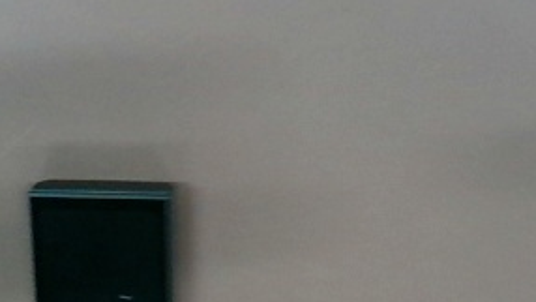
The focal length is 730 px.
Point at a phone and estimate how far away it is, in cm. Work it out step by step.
Position in the image: (105, 259)
Opposite edges: (32, 261), (173, 261)
Apparent size = 173 - 32 = 141 px
Physical size ≈ 7.2 cm
Distance = focal length * physical size / apparent size = 730 * 7.2 / 141 = 37.3 cm
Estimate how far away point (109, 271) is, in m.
0.365
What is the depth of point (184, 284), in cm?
38.0
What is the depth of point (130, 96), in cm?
36.5
